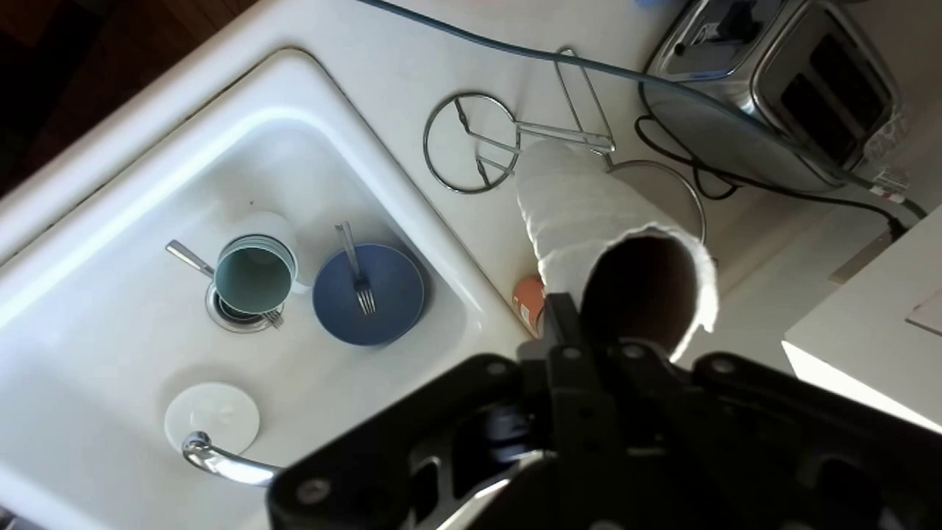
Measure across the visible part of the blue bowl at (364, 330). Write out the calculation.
Physical span: about 16.9 cm
Edge pixels: (313, 294), (424, 294)
Span in pixels = 424 - 313 = 111 px
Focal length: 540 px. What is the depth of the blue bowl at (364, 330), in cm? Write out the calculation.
Depth = focal length * physical span / span in pixels = 540 * 16.9 / 111 = 82.2 cm
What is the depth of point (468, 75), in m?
0.658
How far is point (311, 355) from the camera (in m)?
0.915
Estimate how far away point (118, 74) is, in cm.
131.6
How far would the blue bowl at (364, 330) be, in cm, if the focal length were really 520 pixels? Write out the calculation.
Depth = focal length * physical span / span in pixels = 520 * 16.9 / 111 = 79.2 cm
